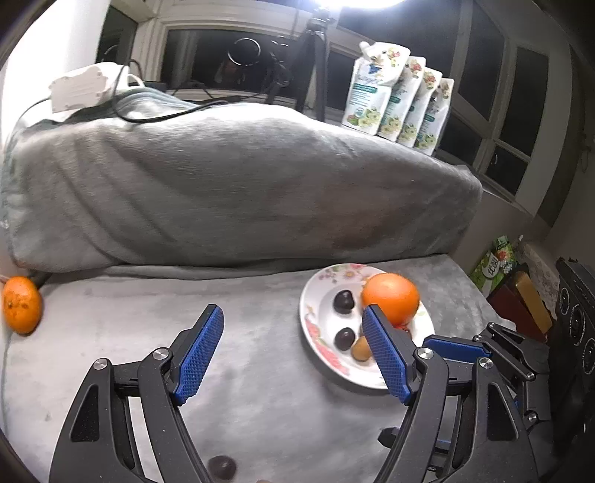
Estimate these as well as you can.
Please report the distance between the lens and the surface at x=388, y=224. Give it in cm.
32.7 centimeters

Please report the distance between the lens and the surface at x=243, y=259. Give it in cm.
28.5 centimeters

Please report the distance between the lens and the surface at x=291, y=193. Give it in cm.
23.5 centimeters

